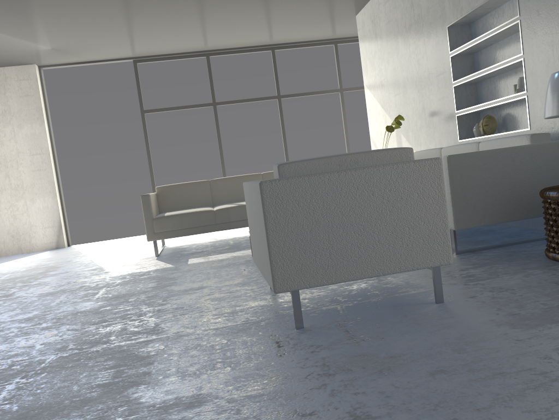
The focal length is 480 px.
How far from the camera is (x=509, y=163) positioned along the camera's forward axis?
9.34ft

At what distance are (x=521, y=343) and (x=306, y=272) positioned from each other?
766 millimetres

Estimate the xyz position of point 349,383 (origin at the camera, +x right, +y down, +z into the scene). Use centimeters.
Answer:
(20, 49, 137)

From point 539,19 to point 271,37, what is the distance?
421 cm

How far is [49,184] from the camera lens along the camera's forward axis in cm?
660

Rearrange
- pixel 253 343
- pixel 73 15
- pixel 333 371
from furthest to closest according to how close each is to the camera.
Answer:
pixel 73 15 → pixel 253 343 → pixel 333 371

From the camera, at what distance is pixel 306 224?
187 cm

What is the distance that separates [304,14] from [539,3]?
11.0 ft

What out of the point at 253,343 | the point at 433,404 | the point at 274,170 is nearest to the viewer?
the point at 433,404

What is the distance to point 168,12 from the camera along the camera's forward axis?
5.25 m

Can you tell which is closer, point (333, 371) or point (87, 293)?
point (333, 371)

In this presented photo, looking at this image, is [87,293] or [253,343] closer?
[253,343]

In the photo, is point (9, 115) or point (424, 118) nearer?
point (424, 118)

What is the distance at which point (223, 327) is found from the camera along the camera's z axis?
6.75ft

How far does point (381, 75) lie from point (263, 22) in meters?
1.62

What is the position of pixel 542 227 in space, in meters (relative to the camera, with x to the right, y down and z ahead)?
(1.80, 0.12, 3.31)

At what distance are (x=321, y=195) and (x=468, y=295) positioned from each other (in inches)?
30.6

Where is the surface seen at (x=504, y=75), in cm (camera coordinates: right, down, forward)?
(177, -106, 381)

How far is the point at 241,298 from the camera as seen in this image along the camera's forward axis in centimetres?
252

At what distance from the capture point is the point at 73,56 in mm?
6357

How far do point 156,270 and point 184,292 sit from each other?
1015mm

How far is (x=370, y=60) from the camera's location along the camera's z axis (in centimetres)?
596

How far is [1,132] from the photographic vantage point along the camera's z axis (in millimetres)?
6468
